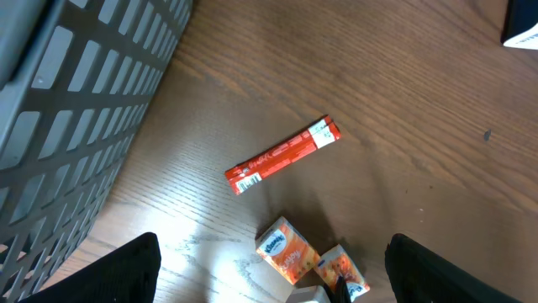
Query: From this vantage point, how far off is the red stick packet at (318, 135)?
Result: ~358 millimeters
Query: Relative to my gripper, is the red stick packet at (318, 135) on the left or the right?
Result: right
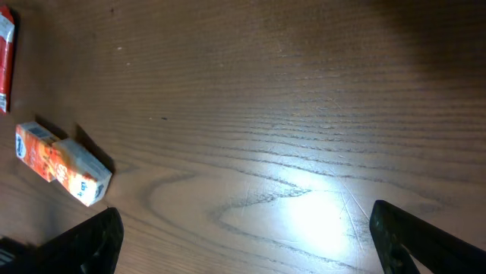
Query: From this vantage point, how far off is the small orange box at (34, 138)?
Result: ~315 millimeters
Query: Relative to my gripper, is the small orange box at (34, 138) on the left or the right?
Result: left
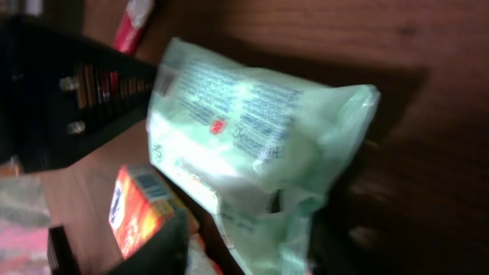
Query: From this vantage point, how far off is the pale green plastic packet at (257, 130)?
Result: ~84 millimeters
